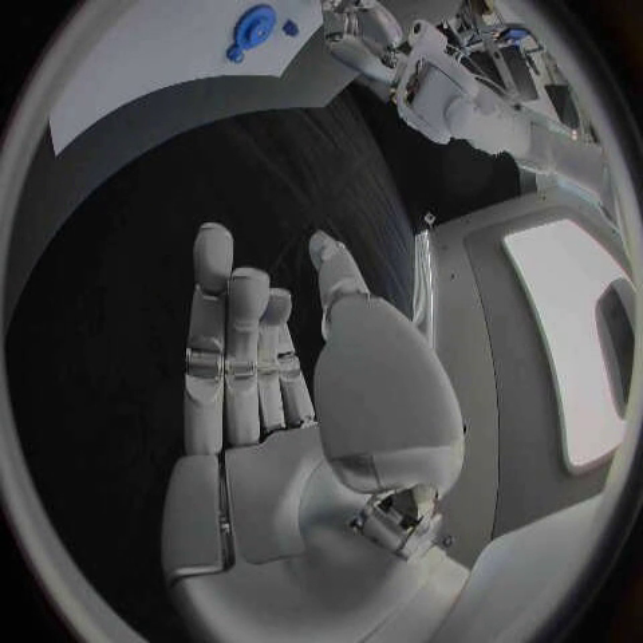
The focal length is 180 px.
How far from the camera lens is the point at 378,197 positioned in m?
1.528

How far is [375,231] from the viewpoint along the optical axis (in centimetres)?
132.7

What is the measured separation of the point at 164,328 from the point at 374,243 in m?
1.309

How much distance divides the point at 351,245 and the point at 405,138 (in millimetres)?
2005

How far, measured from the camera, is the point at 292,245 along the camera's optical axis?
0.695 m

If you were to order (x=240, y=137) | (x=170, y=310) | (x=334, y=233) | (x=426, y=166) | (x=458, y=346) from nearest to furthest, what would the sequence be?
(x=170, y=310) < (x=240, y=137) < (x=334, y=233) < (x=458, y=346) < (x=426, y=166)

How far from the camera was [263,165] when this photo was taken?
24.91 inches

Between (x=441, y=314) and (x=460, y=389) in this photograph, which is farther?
(x=441, y=314)

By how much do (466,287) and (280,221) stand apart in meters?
1.893

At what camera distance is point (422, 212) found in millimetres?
2296

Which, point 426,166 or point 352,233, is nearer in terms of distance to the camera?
point 352,233

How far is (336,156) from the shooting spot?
1.093 metres

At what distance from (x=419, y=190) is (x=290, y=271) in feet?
8.382

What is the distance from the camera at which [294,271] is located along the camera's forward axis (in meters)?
0.681

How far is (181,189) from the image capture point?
40.2 cm

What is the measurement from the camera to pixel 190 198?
1.390 ft

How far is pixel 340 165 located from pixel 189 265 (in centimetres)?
115.3

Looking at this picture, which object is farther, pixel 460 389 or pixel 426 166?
pixel 426 166

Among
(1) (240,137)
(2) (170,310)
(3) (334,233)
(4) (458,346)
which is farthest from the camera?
(4) (458,346)

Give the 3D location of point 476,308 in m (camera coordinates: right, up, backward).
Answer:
(1.506, 0.093, -1.318)

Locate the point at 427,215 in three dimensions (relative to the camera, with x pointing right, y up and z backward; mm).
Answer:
(1693, 1291, -2274)

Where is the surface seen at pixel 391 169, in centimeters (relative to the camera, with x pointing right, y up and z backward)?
(108.5, 174.9, -213.7)

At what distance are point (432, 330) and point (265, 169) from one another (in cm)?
173.6
